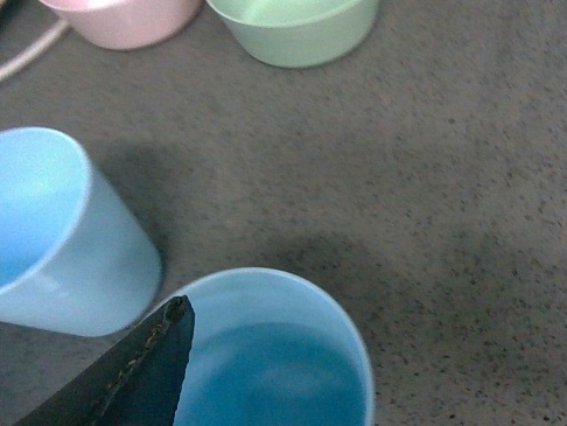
Is the blue cup at x=275, y=400 to the right of the parallel jaws? Reply YES or NO.
NO
If we drive the gripper forward 0.027 meters, do the fingertips stop short of the point where they'd be even with the blue cup at x=275, y=400? Reply YES or NO.
YES
